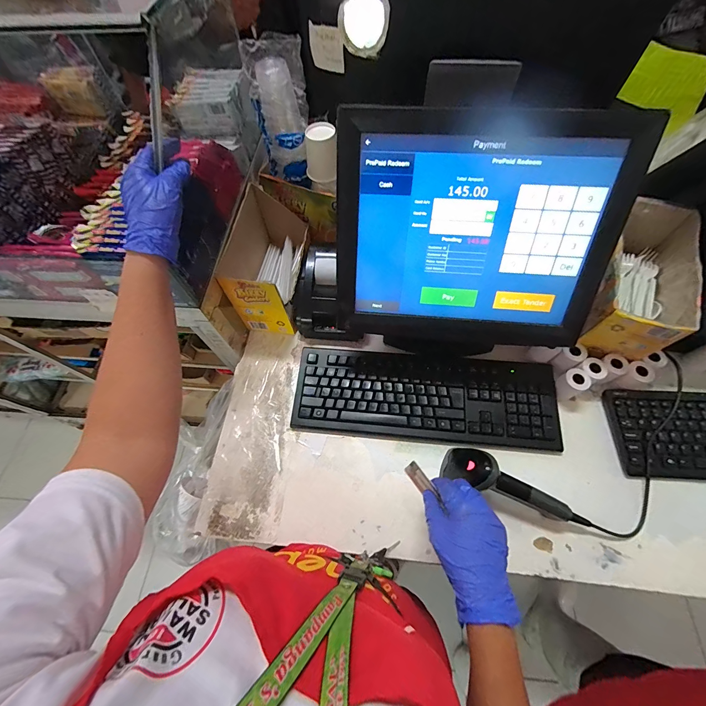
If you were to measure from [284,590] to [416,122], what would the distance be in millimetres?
515

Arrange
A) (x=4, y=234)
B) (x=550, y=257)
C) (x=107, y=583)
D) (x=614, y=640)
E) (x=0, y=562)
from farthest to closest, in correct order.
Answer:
(x=614, y=640)
(x=4, y=234)
(x=550, y=257)
(x=107, y=583)
(x=0, y=562)

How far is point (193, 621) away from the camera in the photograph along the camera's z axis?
21.6 centimetres

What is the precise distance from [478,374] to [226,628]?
48.2 cm

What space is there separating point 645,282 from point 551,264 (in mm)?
272

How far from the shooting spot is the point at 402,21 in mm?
487

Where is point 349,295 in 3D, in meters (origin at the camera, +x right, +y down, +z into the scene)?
(-0.005, -0.087, 0.483)

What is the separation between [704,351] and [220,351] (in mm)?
849

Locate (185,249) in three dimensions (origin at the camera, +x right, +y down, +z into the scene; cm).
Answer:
(-23.0, -14.2, 43.6)

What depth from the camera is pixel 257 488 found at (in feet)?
1.702

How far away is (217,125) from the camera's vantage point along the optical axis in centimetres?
57.1

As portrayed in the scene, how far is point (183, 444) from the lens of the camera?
2.161 feet

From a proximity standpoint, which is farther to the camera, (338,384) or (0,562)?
(338,384)

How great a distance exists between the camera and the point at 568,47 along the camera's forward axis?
1.609 feet

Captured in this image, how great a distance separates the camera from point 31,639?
17.5cm

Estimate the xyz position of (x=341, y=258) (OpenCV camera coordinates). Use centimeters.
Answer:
(-1.6, -13.6, 45.7)

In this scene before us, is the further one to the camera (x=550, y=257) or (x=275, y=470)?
(x=275, y=470)

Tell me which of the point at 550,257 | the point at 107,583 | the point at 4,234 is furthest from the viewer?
the point at 4,234

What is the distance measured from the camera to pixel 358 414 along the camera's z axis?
1.804ft

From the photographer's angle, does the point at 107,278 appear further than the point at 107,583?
Yes

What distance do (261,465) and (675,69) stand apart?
1.119 meters

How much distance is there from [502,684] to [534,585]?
1.200 meters

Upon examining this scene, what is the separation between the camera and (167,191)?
35.3 cm
